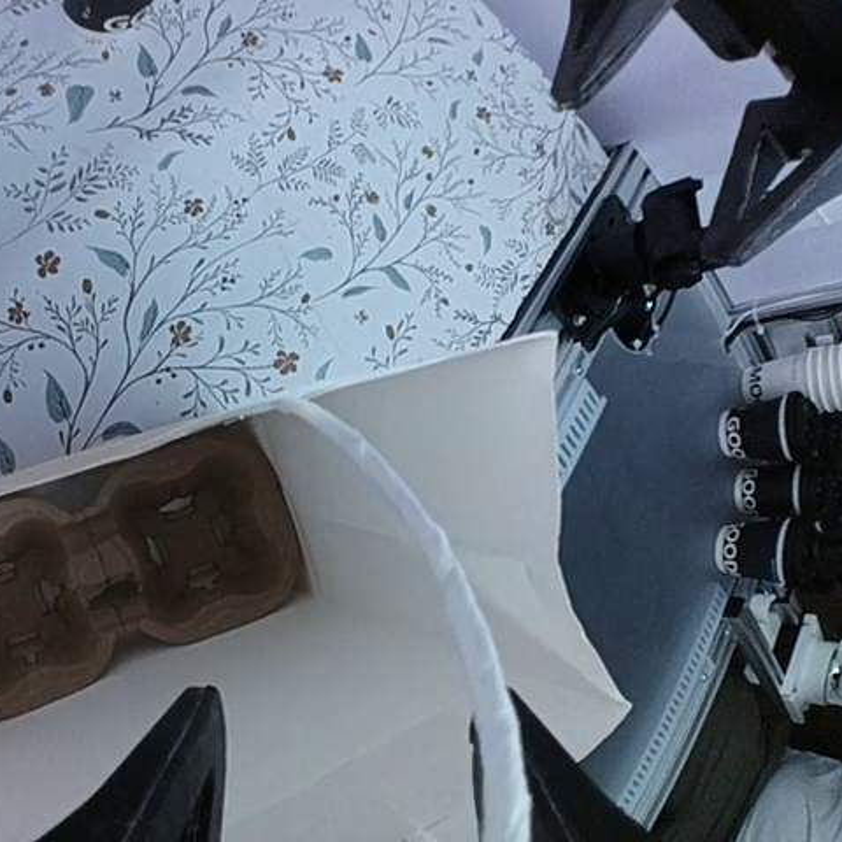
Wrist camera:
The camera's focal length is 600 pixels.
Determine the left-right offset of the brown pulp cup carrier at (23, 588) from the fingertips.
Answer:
My estimate is 18.2 cm to the left.
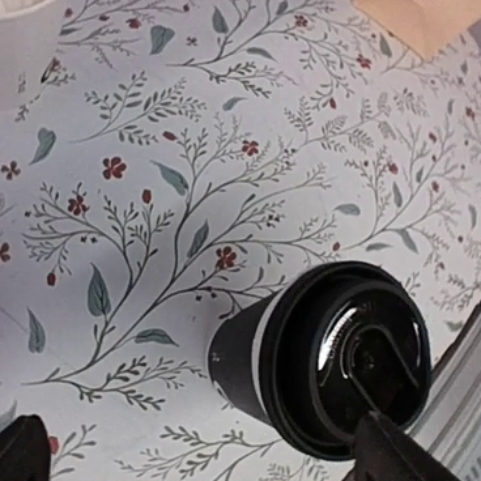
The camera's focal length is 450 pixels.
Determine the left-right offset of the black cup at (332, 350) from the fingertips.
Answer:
My estimate is 5.0 cm to the right.
